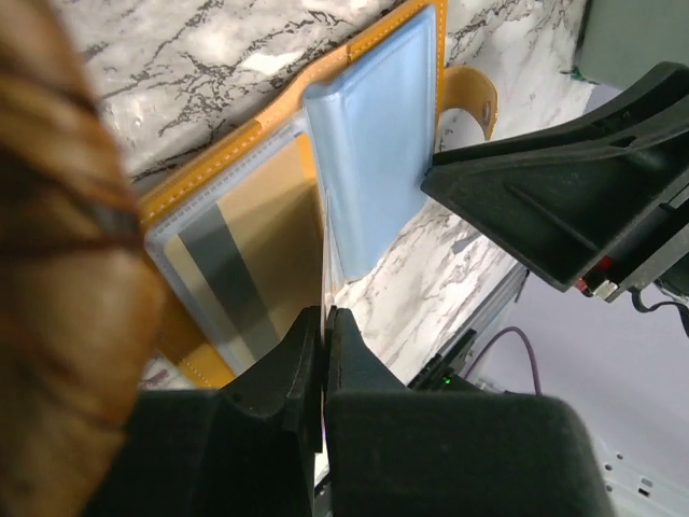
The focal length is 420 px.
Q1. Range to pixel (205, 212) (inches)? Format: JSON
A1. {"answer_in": 4.3}

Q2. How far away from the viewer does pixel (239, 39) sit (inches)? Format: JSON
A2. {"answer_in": 4.2}

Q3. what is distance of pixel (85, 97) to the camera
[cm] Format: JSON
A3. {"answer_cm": 8.4}

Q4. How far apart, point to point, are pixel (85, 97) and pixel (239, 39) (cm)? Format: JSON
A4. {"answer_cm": 4.1}

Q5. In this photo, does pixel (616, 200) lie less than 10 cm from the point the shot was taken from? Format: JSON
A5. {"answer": false}

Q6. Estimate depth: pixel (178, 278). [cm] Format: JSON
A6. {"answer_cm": 11.1}

